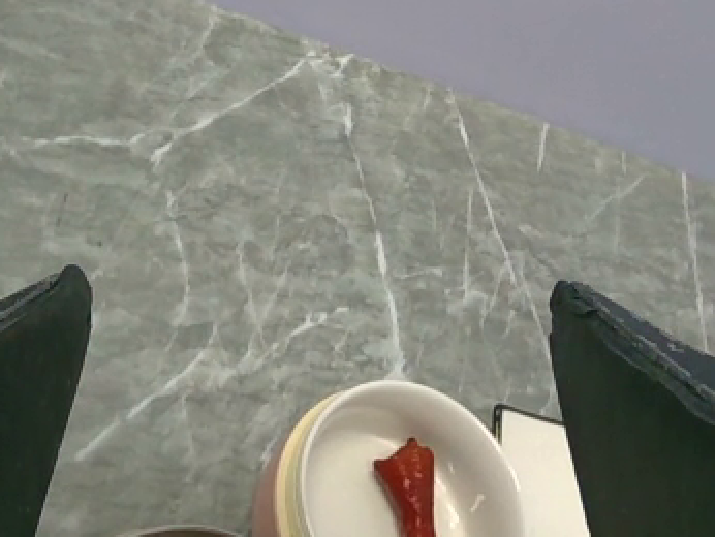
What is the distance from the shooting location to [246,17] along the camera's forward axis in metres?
0.56

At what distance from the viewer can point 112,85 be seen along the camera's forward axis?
1.549 ft

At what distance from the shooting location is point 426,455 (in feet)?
1.27

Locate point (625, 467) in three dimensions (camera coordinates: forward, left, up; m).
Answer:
(0.111, -0.036, -0.027)

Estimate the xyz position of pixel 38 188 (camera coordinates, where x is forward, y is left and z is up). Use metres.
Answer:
(0.412, 0.164, 0.041)

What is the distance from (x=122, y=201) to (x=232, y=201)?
0.209 ft

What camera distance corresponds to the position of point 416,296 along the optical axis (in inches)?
19.23

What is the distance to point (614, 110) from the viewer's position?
0.66 m

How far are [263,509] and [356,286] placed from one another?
16.2cm

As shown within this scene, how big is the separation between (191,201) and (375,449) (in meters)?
0.17

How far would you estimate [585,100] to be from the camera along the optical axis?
0.65 metres

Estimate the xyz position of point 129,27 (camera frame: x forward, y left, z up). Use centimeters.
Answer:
(50.5, 14.6, 15.4)

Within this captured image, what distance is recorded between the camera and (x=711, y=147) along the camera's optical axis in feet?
2.30

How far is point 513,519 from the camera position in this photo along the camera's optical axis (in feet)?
1.23

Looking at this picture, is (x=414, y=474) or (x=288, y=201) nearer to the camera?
(x=414, y=474)

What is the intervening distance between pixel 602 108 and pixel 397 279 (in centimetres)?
28.2

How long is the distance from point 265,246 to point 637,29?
344 millimetres

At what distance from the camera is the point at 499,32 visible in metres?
0.60

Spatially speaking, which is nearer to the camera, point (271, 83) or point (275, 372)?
point (275, 372)

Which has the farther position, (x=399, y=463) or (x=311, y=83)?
(x=311, y=83)

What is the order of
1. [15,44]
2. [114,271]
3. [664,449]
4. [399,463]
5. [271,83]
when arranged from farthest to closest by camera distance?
[271,83], [15,44], [114,271], [399,463], [664,449]

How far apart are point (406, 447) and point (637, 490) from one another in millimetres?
286

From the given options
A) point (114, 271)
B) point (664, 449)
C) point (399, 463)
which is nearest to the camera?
point (664, 449)
